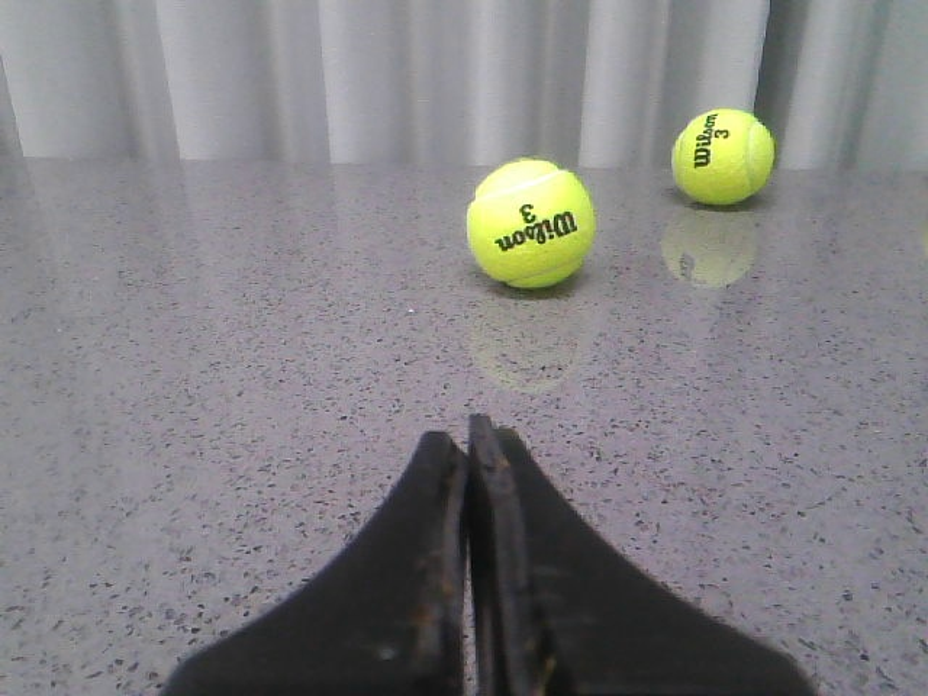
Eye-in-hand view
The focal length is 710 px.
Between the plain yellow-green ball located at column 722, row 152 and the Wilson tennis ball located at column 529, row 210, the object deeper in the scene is the plain yellow-green ball.
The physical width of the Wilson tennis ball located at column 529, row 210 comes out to 2.6 inches.
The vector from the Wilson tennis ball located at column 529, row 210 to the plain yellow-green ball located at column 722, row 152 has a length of 8.0 inches.
